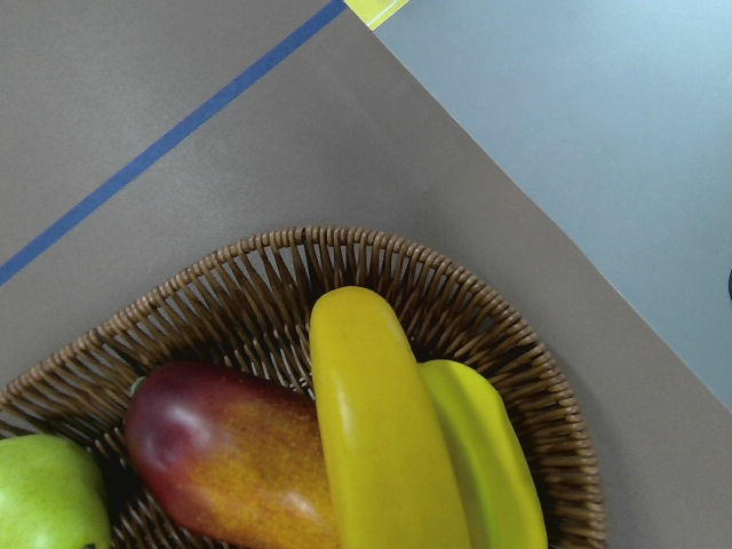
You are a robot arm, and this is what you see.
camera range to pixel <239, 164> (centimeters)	29.3
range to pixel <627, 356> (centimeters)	24.6
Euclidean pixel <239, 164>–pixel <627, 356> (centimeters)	22.1
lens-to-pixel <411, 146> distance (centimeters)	28.1
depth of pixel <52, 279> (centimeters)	29.6
